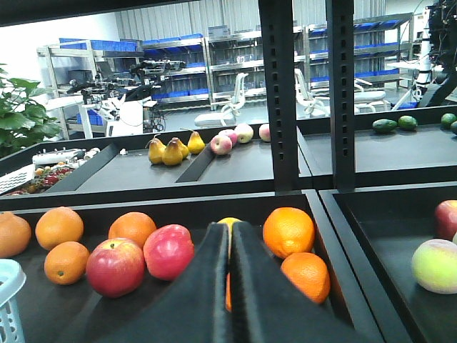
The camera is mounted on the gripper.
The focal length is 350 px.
Operator: Gripper needs to face the pale blue basket. What's the shift across and up/down?
Robot: Left: 245 mm, down: 198 mm.
Operator: How far to go forward till I'm level with the pale blue basket?
Robot: About 235 mm.
